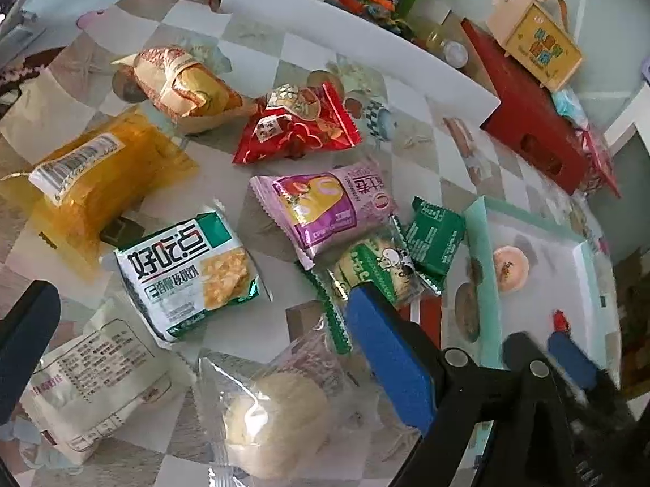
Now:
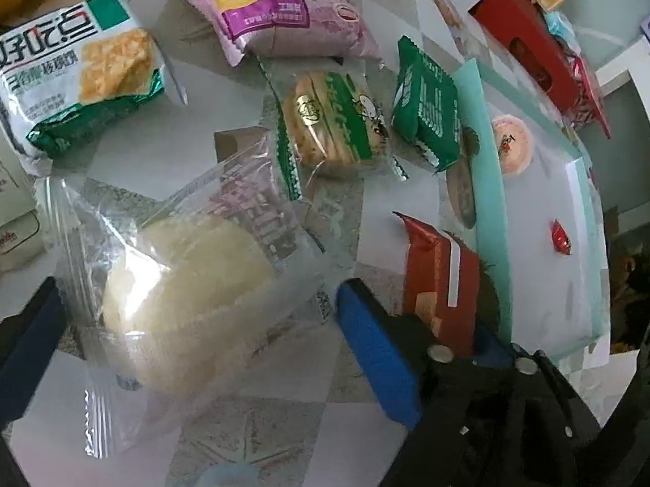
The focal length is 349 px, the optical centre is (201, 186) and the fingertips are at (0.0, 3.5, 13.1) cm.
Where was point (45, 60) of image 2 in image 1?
[174, 272]
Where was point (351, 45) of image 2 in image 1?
[383, 224]
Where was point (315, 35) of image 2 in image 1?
[359, 229]
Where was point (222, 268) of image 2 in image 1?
[303, 405]
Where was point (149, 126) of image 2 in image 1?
[242, 310]
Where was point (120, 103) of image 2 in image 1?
[229, 304]
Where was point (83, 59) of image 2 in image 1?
[202, 273]
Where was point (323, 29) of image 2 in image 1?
[365, 222]
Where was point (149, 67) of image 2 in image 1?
[249, 279]
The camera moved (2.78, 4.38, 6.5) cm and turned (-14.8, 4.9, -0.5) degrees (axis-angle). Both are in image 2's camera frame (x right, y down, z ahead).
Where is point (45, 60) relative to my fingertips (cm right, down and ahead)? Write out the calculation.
Match in image 1: (174, 272)
Lens distortion: too large to triangulate
Depth ≈ 11.2 cm
Right of the camera ≈ -5.7 cm
Down from the camera ≈ -4.6 cm
From the fingertips = (right, down, depth) − fingertips = (-5.7, -4.6, 11.2) − (0.0, 3.5, 13.1) = (-5.7, -8.1, -1.9) cm
Between the fingers? no
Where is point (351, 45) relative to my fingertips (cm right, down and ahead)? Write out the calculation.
Match in image 1: (383, 224)
Lens distortion: too large to triangulate
Depth ≈ 15.6 cm
Right of the camera ≈ 7.7 cm
Down from the camera ≈ -7.2 cm
From the fingertips = (right, down, depth) − fingertips = (7.7, -7.2, 15.6) − (0.0, 3.5, 13.1) = (7.7, -10.7, 2.5) cm
Between the fingers? no
